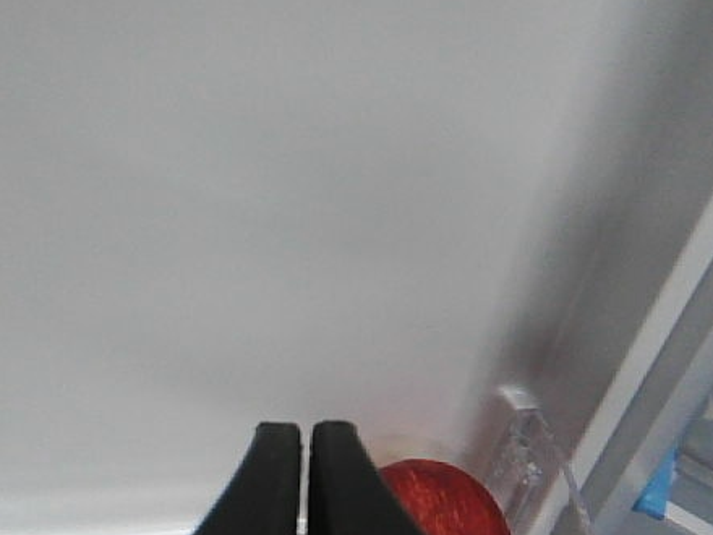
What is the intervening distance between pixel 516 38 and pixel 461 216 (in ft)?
0.184

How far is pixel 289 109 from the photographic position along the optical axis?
0.706 feet

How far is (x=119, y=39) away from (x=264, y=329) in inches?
3.99

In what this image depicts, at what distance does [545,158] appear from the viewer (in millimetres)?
245

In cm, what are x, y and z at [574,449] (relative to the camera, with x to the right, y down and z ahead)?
(7.5, 6.3, 28.3)

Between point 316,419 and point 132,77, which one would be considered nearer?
point 132,77

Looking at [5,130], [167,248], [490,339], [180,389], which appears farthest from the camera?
[490,339]

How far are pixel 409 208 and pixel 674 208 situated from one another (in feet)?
0.250

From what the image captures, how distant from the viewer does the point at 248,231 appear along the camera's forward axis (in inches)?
9.20

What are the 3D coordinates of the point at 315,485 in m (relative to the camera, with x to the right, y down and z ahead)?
(-0.005, 0.027, 0.100)

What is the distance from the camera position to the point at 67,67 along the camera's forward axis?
19.6cm

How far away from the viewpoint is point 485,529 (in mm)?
284

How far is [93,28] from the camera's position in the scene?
0.634 ft

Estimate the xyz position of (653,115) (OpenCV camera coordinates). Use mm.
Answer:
(87, -45, 243)

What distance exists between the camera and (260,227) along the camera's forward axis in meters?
0.234

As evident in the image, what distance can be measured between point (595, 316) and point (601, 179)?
4.7 centimetres

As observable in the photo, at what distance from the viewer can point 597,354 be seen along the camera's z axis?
272 mm

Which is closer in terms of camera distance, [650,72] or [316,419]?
[650,72]

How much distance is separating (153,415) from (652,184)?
175 mm

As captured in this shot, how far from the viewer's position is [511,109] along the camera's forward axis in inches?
9.12

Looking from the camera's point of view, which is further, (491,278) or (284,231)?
(491,278)

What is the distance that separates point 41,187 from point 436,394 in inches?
6.27

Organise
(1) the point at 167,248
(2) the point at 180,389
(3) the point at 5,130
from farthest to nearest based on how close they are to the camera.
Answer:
(2) the point at 180,389 → (1) the point at 167,248 → (3) the point at 5,130
